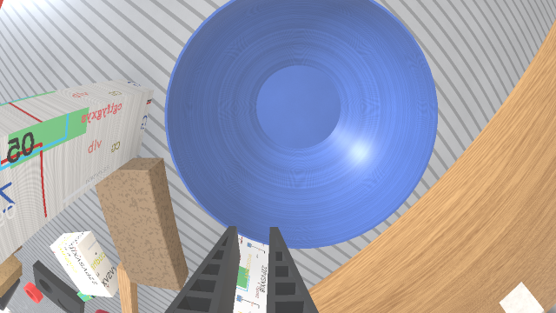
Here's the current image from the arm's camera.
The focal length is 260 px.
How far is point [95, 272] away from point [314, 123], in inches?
~12.2in

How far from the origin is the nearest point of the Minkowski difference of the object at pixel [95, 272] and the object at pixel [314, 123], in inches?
~8.4in

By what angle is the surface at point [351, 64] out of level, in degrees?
~43°

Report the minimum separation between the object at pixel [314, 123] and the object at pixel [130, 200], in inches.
~2.3in

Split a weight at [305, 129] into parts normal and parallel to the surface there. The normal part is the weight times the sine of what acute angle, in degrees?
~90°

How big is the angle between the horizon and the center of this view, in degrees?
~70°

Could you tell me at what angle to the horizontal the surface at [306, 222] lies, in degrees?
~75°

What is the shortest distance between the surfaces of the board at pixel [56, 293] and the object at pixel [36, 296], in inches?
~2.0in

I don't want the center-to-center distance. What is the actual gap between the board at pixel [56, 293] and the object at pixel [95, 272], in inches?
~3.3in

